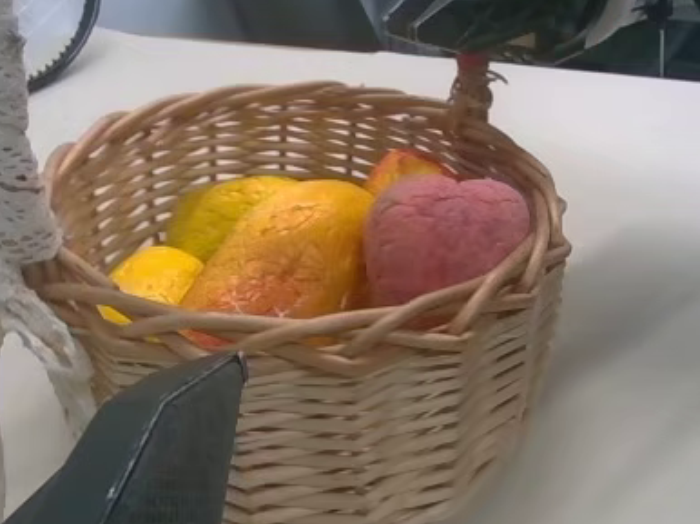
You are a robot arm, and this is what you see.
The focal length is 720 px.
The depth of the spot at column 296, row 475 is 20 cm.
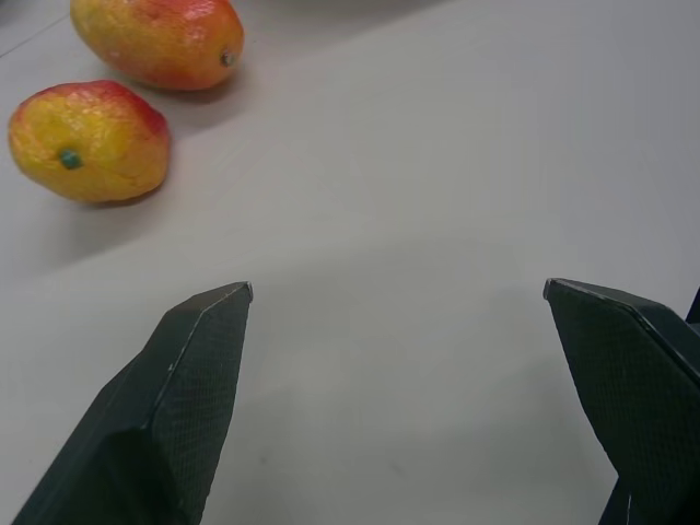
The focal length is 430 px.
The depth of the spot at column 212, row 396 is 7 cm.
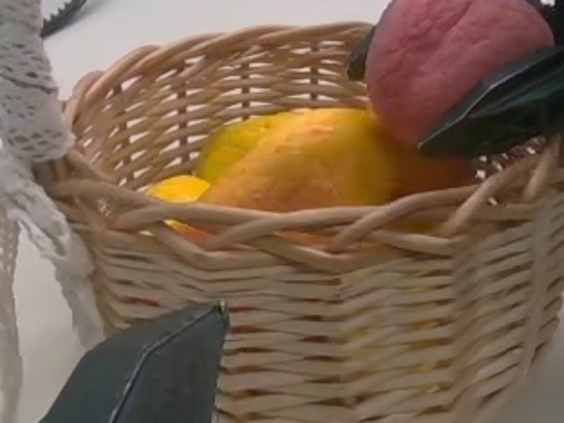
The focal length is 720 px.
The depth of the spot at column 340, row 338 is 20 cm.
